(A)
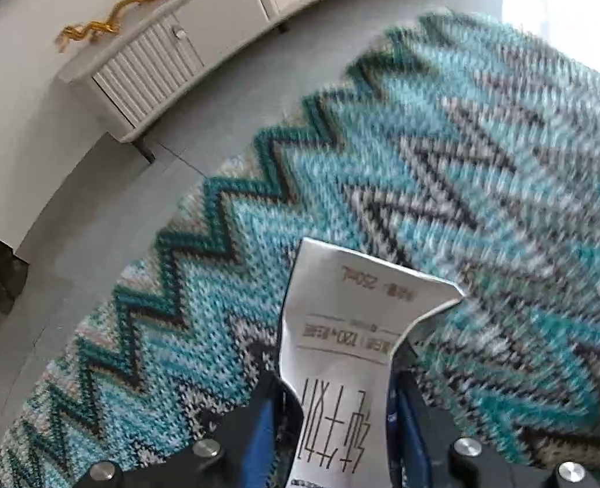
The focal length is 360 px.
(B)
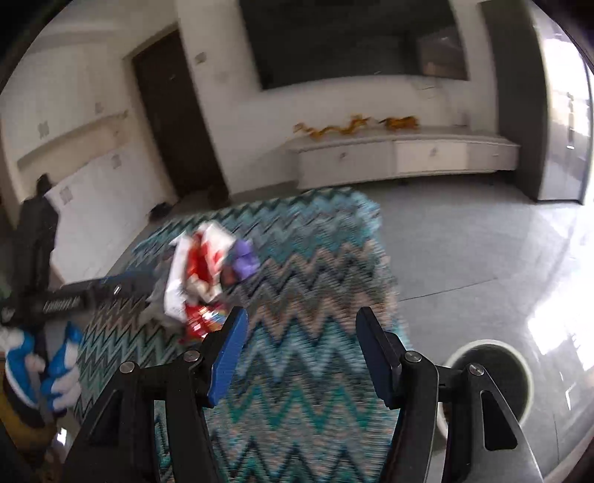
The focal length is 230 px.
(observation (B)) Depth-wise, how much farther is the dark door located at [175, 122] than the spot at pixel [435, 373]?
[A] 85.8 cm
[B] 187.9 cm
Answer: [B] 187.9 cm
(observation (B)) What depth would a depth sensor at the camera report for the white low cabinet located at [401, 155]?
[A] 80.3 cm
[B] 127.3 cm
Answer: [B] 127.3 cm
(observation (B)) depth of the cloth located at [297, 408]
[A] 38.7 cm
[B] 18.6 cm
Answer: [B] 18.6 cm
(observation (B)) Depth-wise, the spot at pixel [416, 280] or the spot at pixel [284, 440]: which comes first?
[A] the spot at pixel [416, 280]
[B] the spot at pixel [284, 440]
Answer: [B] the spot at pixel [284, 440]
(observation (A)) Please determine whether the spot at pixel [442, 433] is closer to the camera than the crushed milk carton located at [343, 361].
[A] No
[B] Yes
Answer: [B] Yes
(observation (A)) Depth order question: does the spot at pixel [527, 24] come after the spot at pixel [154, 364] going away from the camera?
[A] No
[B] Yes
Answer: [B] Yes
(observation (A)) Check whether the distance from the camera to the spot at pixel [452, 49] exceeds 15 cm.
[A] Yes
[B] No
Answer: [A] Yes
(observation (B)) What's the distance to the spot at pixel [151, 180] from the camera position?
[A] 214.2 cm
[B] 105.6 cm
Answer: [A] 214.2 cm
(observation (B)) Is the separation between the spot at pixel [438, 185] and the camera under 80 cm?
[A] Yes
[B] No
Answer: [B] No
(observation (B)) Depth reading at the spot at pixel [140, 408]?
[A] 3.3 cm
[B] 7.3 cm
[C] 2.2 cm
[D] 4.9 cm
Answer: [D] 4.9 cm
